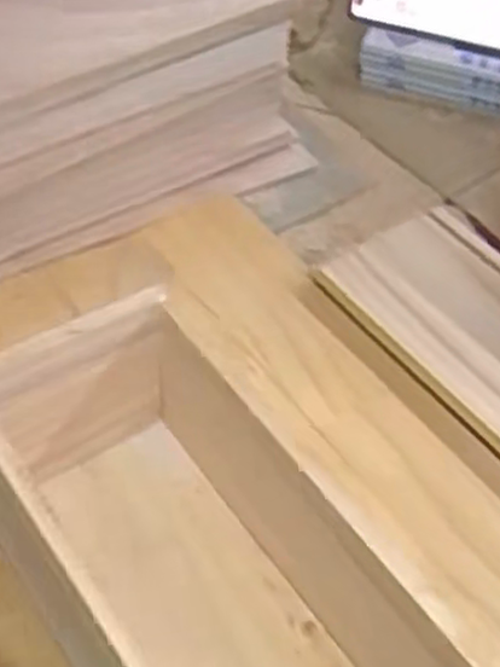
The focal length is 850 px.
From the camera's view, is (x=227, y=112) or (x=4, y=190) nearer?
(x=4, y=190)

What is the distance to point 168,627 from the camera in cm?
34.4

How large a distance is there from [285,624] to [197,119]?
0.316 m

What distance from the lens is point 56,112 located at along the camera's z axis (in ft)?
1.505

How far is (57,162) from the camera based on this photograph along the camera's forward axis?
1.589 feet

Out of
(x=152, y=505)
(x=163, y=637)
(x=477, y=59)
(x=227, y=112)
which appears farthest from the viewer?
(x=477, y=59)

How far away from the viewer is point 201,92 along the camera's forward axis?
52.2cm

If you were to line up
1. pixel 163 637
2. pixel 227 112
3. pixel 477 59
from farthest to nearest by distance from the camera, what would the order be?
pixel 477 59
pixel 227 112
pixel 163 637

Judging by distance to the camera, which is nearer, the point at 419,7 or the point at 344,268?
the point at 344,268

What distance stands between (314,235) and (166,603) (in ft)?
0.925

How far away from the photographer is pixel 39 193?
0.491 metres

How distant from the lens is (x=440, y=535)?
0.395m

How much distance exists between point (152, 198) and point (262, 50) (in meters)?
0.111

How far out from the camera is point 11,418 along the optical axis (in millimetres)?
343

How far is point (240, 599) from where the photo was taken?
0.358 m

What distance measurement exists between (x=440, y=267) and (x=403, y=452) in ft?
0.406

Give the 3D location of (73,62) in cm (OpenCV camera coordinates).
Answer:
(-9.3, -14.1, 45.6)

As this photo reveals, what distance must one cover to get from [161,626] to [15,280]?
0.780 feet

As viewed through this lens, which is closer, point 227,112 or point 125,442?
point 125,442

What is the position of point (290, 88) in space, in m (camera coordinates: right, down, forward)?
(0.030, -0.180, 0.650)

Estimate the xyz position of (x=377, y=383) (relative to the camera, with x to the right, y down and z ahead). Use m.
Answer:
(0.068, 0.027, 0.456)

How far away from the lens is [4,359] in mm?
328

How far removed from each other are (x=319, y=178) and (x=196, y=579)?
0.318 meters
